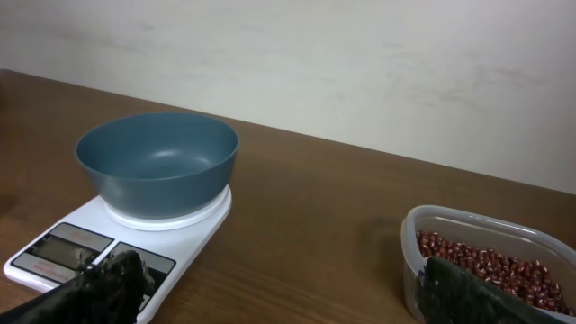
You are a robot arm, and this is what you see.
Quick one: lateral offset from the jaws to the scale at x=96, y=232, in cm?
left by 19.9 centimetres

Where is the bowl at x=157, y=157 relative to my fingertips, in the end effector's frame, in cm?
left by 17.6 centimetres / down by 8.7 centimetres / forward by 28.8 centimetres

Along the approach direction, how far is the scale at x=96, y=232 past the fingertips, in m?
0.172 metres

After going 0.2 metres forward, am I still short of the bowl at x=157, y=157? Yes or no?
yes

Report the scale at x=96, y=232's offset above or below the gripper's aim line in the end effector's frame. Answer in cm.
down by 12.3 centimetres

